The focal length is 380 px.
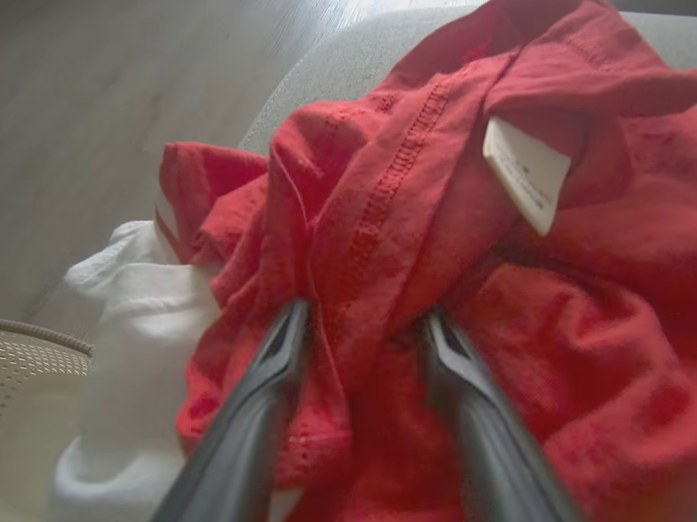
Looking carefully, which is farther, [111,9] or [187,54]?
[111,9]

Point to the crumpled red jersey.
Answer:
(638, 291)

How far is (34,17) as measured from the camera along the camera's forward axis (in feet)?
3.956

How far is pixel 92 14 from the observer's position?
44.51 inches

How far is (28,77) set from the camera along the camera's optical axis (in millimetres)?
1015

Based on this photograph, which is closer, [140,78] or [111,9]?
[140,78]

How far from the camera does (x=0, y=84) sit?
3.362 ft

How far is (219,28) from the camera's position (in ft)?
3.152

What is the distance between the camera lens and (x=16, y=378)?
0.514 metres

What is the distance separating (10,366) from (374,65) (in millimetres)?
607

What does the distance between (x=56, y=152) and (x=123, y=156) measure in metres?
0.189

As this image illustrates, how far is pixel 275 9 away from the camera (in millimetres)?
961

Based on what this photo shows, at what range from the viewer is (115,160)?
0.784 meters

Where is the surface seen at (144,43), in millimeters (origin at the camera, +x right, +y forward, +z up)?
(-551, 989, 588)

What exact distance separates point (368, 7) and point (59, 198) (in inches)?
32.55

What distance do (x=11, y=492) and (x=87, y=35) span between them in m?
1.188

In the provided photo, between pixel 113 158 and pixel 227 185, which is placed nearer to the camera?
pixel 227 185

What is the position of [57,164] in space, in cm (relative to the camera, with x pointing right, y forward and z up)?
(-63.4, 80.9, 21.1)
